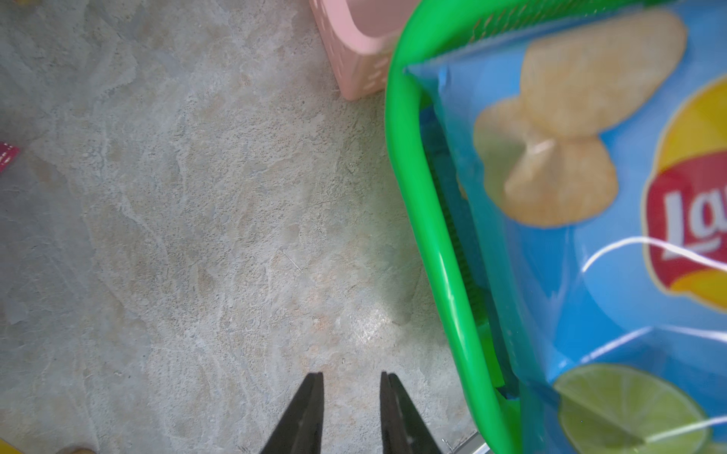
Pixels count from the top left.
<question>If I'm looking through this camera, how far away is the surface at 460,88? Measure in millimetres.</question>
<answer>That's 95 millimetres.</answer>
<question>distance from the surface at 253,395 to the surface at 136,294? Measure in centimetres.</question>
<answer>Somewhere around 11.7 centimetres.</answer>
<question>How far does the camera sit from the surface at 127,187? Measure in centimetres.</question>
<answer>Maybe 18.5 centimetres.</answer>
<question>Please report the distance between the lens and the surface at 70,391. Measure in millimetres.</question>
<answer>Somewhere near 192 millimetres.</answer>
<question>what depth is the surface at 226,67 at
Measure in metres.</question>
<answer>Roughly 0.187 metres.</answer>
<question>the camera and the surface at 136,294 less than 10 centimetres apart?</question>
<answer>no</answer>
